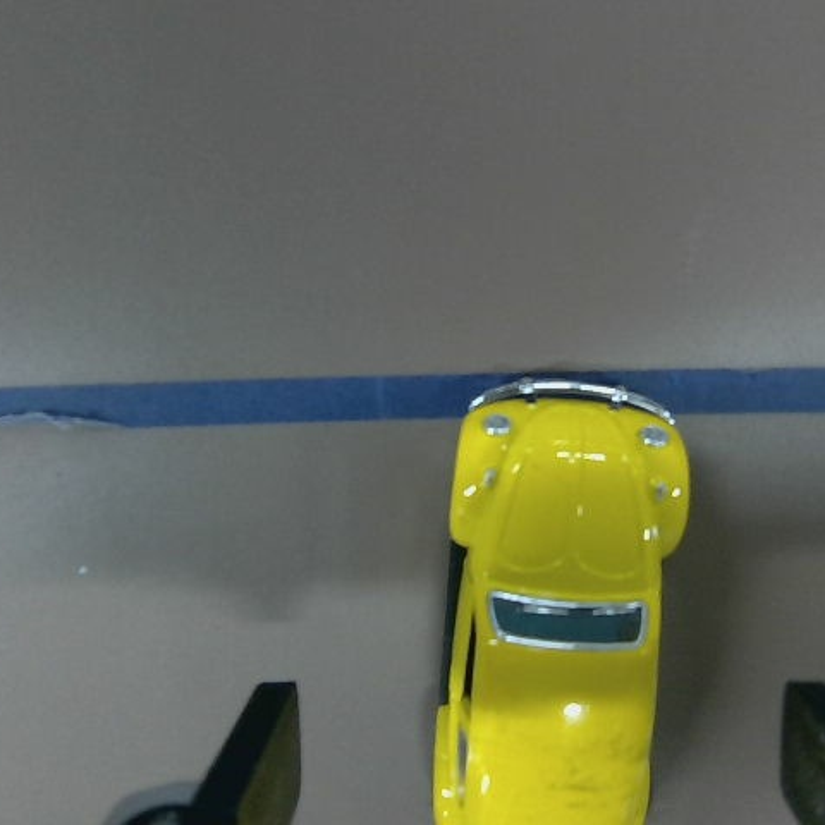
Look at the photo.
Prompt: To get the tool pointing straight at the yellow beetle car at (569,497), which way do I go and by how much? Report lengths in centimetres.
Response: 1 cm to the right, then 4 cm up.

